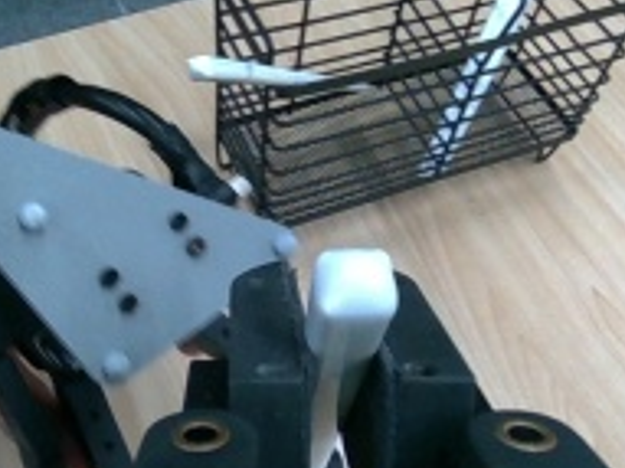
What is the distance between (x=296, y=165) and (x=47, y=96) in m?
0.244

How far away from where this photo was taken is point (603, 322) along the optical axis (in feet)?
1.295

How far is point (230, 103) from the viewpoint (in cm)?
41.8

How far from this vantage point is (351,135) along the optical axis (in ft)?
1.506

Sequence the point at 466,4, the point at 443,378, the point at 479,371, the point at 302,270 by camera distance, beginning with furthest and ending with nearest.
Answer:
the point at 466,4, the point at 302,270, the point at 479,371, the point at 443,378

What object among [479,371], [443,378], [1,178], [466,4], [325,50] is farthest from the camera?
[466,4]

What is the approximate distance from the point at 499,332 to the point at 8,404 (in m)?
0.267

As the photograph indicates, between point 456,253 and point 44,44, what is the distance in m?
0.315

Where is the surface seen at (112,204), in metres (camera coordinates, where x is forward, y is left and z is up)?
(0.163, 0.047, 0.007)

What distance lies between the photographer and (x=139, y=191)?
167 mm

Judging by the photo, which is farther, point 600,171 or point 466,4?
point 466,4

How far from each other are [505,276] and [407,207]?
6.9 centimetres

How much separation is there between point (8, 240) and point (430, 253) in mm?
293

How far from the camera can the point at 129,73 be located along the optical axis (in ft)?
1.576

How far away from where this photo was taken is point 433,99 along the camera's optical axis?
0.480 metres

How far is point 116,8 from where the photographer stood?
4.941 ft

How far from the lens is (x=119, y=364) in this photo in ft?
0.528

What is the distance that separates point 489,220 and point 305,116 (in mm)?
132

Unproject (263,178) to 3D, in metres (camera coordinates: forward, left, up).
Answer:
(0.359, 0.025, 0.027)

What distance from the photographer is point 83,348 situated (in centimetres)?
15.9

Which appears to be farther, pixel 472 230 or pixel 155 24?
pixel 155 24

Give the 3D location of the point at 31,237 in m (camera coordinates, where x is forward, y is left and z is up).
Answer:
(0.154, 0.063, -0.001)

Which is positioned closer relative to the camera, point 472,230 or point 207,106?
point 472,230
